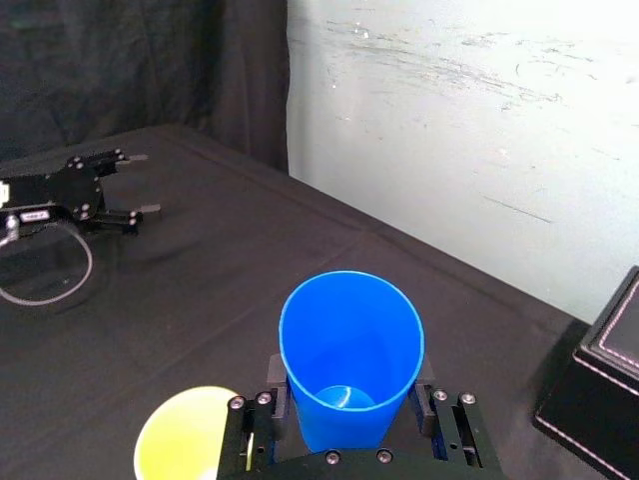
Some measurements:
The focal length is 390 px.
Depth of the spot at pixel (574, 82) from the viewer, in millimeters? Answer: 535
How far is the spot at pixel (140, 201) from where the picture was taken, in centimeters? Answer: 58.4
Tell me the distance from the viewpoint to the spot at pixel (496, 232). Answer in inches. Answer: 28.2
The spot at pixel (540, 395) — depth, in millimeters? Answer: 331
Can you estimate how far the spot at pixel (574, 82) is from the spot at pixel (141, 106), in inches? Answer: 29.9
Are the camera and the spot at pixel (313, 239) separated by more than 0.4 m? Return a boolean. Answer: true
